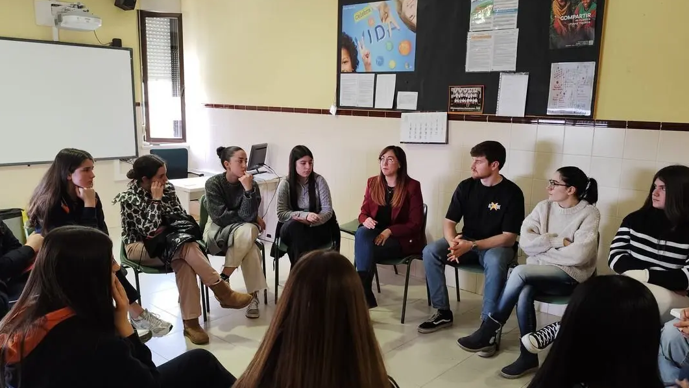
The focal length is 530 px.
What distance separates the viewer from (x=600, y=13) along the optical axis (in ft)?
10.5

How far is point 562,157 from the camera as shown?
11.2ft

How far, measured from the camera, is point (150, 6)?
18.5 ft

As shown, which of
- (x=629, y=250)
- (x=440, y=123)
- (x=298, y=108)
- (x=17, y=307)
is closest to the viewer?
(x=17, y=307)

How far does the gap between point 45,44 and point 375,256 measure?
3791 millimetres

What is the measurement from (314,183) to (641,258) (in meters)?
2.05

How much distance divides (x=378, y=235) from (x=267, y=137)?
6.85ft

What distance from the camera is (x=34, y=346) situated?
50.7 inches

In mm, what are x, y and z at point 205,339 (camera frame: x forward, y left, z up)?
(3052, 801, -835)

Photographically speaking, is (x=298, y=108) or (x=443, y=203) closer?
(x=443, y=203)

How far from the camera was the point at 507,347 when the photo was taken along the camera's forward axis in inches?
122

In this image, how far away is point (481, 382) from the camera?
2697 millimetres

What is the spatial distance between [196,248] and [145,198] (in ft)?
1.36

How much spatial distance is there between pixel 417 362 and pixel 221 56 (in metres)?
3.91

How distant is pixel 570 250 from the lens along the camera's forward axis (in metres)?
2.85

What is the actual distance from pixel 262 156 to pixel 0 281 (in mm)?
2798

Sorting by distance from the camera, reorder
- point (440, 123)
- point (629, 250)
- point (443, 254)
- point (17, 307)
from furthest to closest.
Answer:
1. point (440, 123)
2. point (443, 254)
3. point (629, 250)
4. point (17, 307)

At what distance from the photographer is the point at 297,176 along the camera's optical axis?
147 inches

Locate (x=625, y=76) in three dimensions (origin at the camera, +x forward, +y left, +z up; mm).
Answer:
(3161, -1650, 692)

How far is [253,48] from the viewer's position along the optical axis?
521 cm

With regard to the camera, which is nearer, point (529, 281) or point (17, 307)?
point (17, 307)

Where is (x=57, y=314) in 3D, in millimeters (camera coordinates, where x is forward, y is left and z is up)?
(1328, 720, -302)

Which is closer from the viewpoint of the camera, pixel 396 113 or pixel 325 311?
pixel 325 311
